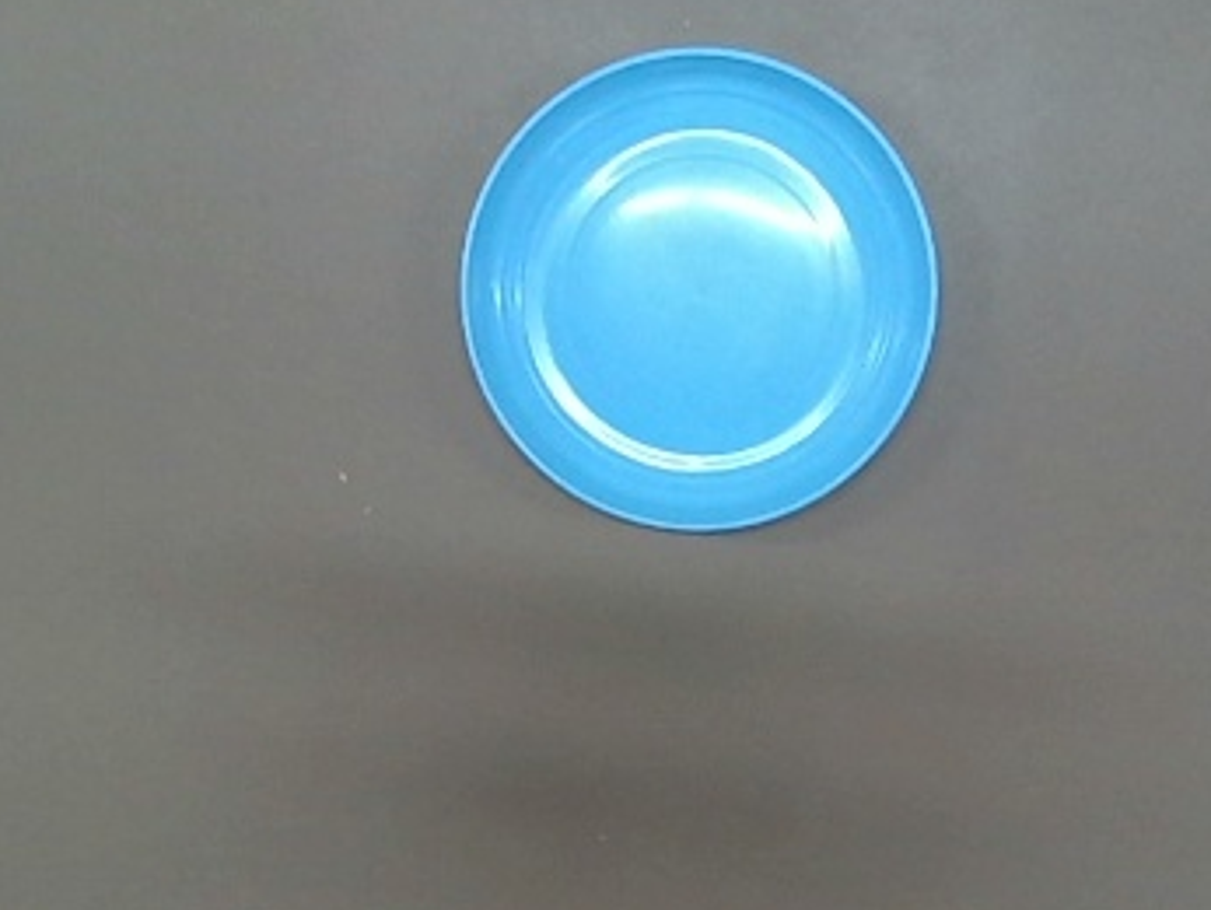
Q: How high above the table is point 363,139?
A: ~0.0 centimetres
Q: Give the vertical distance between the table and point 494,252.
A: ~1.9 centimetres
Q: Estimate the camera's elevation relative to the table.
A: ~59.0 centimetres
